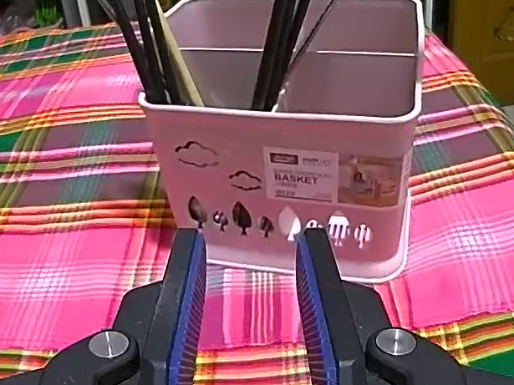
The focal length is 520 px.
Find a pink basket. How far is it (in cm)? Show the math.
Pixel: (326, 160)
Opposite edges: (145, 115), (412, 140)
Size in pixels = sqrt((412 - 145)^2 + (140 - 115)^2) = 268 px
Actual size: about 13.7 cm
Distance = focal length * actual size / size in pixels = 520 * 13.7 / 268 = 26.6 cm
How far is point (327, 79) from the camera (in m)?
0.279
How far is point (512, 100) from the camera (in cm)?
172.3
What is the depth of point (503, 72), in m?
1.660
